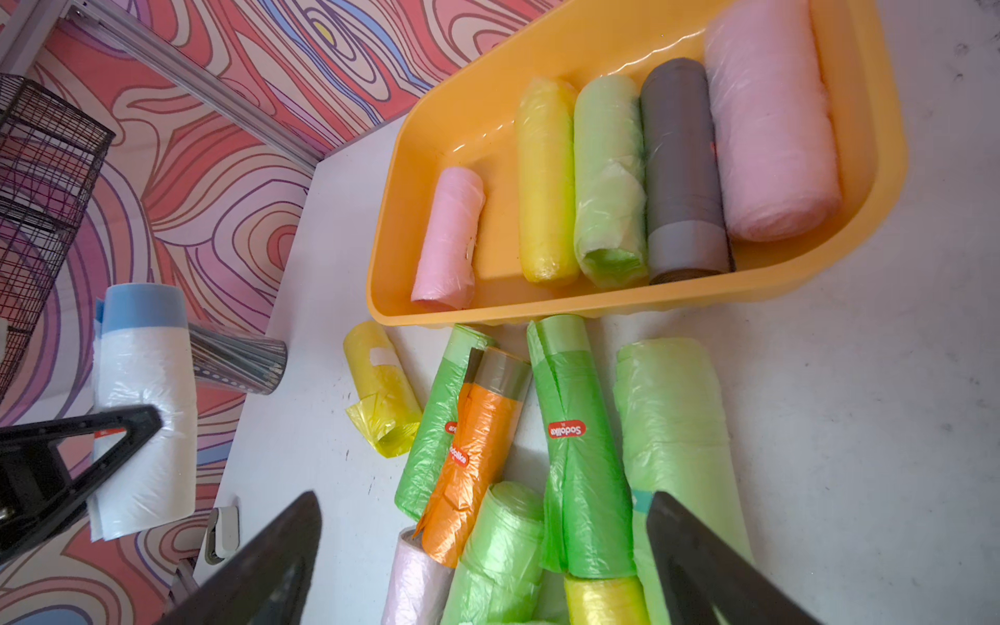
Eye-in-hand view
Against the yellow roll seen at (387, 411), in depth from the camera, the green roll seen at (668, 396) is closer.
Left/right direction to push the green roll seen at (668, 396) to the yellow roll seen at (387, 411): left.
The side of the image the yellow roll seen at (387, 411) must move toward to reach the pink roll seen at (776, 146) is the right.
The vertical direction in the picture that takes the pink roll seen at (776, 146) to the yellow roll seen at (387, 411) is down.
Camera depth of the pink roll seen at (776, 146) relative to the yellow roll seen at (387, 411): closer.
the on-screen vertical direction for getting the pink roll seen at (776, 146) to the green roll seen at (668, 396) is down
